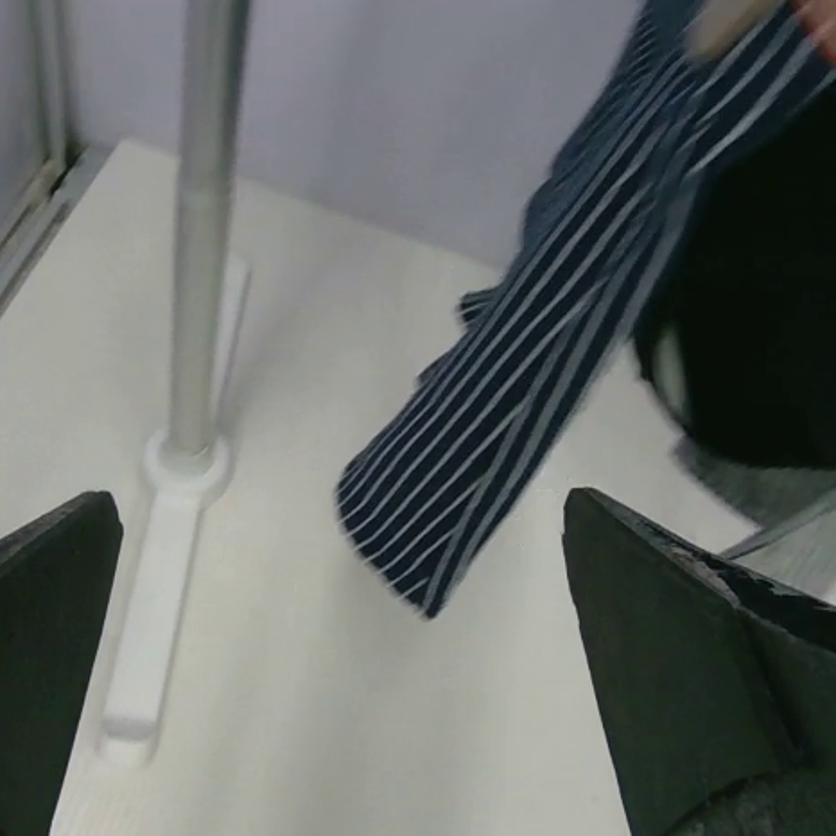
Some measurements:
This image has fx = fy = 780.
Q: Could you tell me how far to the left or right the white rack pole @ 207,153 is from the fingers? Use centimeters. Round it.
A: Left 5 cm
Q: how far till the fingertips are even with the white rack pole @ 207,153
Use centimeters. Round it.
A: Approximately 18 cm
